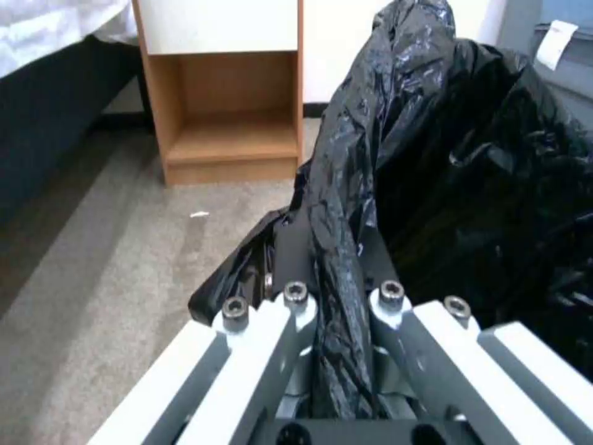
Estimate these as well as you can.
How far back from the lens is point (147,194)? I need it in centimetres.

85 centimetres

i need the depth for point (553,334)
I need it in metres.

0.20 metres

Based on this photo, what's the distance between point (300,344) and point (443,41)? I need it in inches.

4 inches

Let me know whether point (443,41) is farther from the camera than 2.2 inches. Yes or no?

Yes

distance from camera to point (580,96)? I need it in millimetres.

839 millimetres

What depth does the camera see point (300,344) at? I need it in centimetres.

9 centimetres

